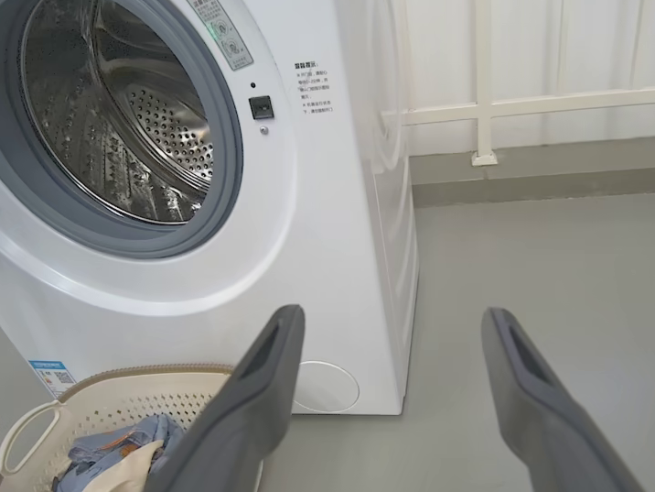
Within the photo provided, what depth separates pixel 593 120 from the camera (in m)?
1.267

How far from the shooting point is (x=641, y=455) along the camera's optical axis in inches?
20.61

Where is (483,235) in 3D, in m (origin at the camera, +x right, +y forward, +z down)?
(0.380, 1.082, -0.025)

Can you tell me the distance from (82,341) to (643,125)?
4.831 feet

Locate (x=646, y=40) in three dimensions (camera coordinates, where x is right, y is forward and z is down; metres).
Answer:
(0.809, 1.059, -0.525)

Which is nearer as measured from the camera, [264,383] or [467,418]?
[264,383]

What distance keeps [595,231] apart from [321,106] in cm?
85.5

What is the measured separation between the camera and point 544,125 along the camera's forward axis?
1307mm

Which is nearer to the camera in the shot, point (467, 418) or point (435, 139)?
point (467, 418)

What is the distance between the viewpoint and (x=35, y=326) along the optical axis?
2.316 feet

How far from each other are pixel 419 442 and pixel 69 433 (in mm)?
477

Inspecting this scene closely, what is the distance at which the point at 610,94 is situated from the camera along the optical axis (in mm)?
1125

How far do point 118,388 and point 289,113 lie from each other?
0.487 meters

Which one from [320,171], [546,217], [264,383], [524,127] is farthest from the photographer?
[524,127]

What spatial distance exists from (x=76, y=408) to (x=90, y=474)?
0.114m

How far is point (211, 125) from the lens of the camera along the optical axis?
0.481 m

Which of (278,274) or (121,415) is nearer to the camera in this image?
(278,274)

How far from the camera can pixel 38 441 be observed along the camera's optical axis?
2.018 ft

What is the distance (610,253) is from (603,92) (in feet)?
1.641

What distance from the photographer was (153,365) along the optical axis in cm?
69.0

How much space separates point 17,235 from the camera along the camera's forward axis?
630mm

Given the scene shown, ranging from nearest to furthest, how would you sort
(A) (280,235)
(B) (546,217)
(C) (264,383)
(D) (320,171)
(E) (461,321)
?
(C) (264,383) < (D) (320,171) < (A) (280,235) < (E) (461,321) < (B) (546,217)

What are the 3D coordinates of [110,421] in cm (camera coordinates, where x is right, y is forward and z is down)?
(-31.6, 69.3, 25.6)
